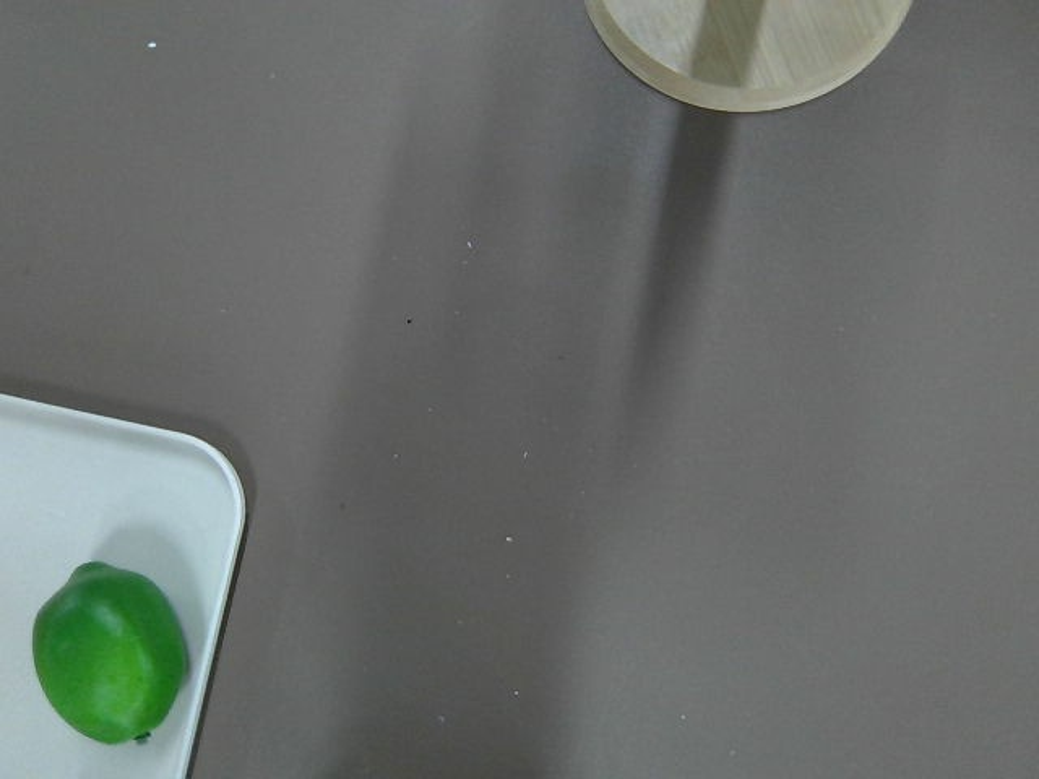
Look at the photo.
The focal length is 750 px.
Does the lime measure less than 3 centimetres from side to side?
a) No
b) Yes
a)
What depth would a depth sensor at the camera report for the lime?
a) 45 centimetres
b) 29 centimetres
b)
